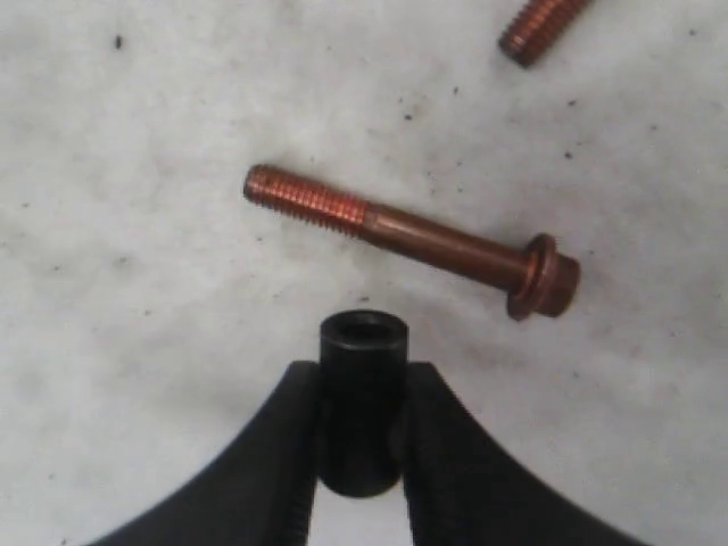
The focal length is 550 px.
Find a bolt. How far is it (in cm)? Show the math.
Pixel: (414, 242)
Edges: (288, 216), (576, 289)
Apparent span = √((576 − 288)² + (289 − 216)²) = 297 px
Physical span ≈ 6.4 cm
Depth = focal length × physical span / apparent span = 550 × 6.4 / 297 = 11.9 cm
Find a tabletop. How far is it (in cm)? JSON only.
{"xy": [115, 342], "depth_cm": 13.9}
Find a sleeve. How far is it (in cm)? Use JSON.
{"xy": [361, 398], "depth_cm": 10.4}
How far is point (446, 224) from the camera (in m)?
0.128
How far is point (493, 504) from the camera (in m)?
0.068
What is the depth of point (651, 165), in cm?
12.4
